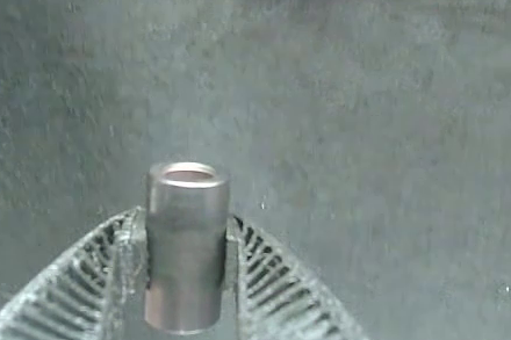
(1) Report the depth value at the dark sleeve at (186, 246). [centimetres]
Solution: Estimated at 11.9 cm.
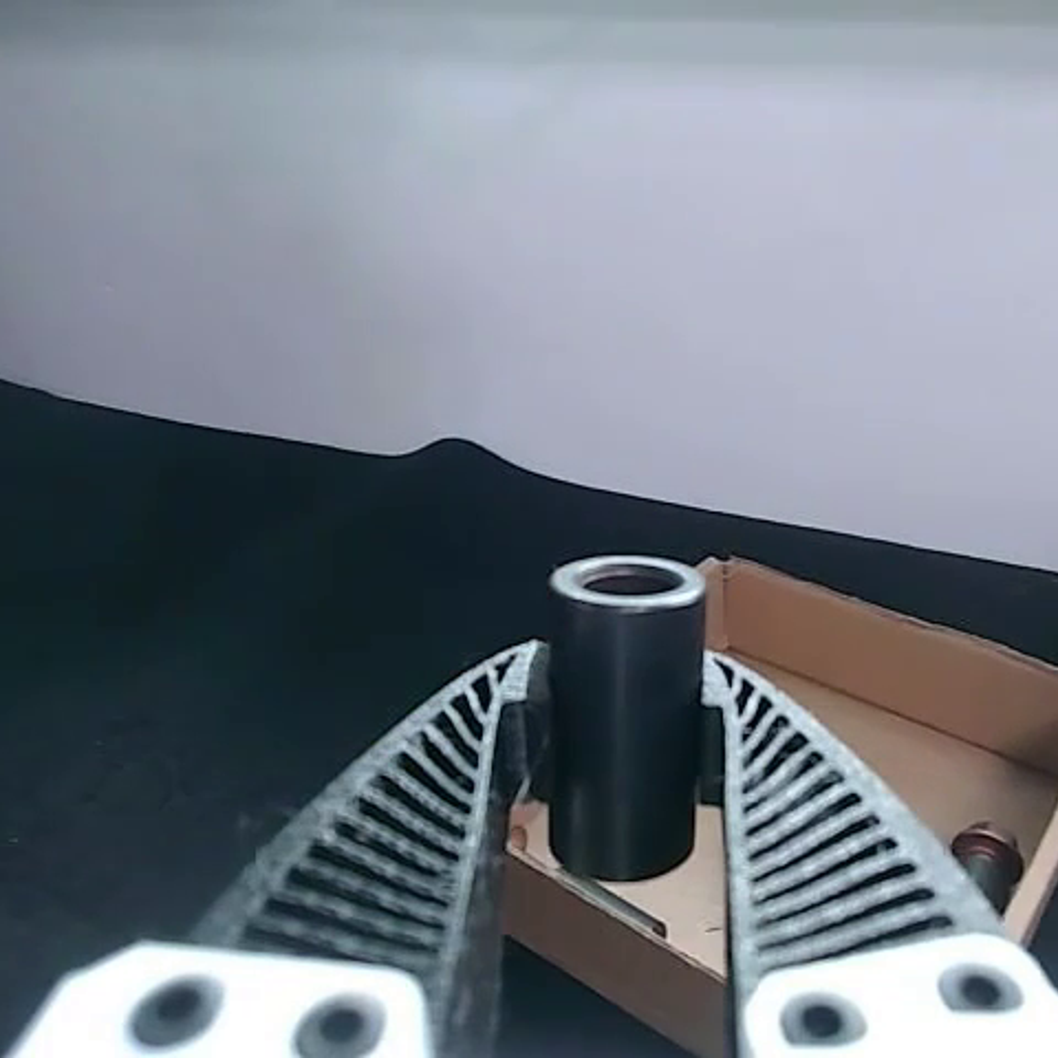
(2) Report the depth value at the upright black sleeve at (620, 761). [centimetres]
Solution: Estimated at 12.0 cm.
